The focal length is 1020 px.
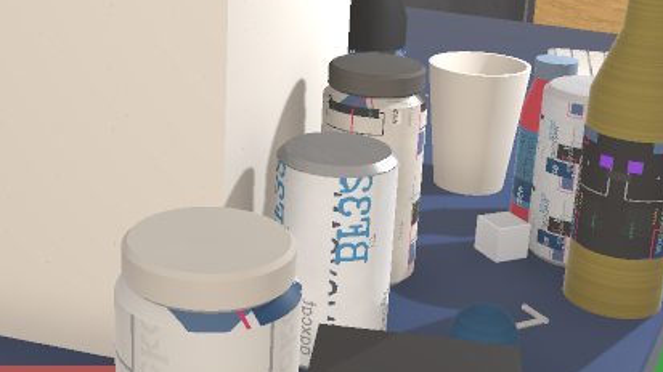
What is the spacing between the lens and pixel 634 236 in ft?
2.101

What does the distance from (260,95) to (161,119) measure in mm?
71

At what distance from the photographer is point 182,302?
0.351m

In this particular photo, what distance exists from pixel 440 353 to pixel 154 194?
16.8 cm

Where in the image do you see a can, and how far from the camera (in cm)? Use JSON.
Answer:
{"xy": [339, 228], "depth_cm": 53.9}

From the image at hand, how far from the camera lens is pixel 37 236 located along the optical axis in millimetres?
558

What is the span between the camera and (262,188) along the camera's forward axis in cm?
59.7

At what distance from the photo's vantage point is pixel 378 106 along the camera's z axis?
626 mm

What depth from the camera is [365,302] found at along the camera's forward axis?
1.840 ft

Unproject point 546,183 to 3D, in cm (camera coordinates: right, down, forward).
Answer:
(14.5, -0.2, 71.5)

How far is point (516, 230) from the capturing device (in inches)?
28.47

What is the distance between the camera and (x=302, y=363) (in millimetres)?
571

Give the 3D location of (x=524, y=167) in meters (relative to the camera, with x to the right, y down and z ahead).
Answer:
(0.142, -0.014, 0.777)
